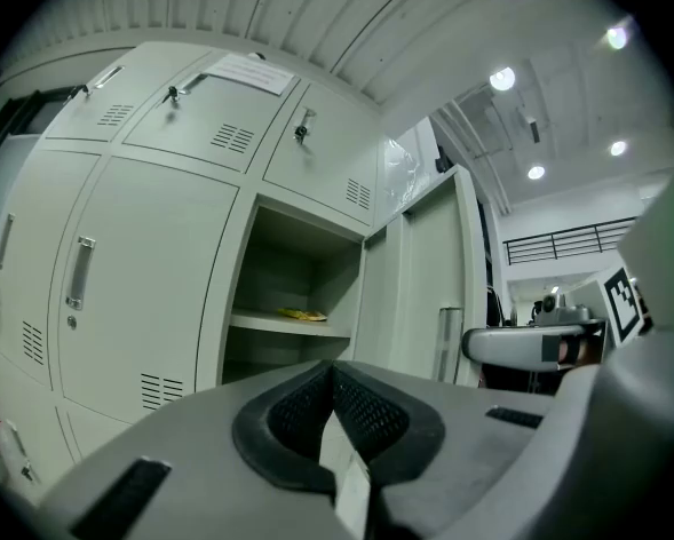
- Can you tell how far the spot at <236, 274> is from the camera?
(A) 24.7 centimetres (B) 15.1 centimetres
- (A) 24.7 centimetres
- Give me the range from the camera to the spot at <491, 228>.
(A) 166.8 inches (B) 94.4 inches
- (A) 166.8 inches
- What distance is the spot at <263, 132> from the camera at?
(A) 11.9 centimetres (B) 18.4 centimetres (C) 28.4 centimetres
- (C) 28.4 centimetres
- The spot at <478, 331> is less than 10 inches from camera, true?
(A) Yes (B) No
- (A) Yes
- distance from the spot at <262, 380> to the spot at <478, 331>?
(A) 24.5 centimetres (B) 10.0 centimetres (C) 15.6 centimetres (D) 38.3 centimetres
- (C) 15.6 centimetres
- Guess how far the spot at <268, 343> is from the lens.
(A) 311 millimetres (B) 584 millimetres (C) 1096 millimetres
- (B) 584 millimetres
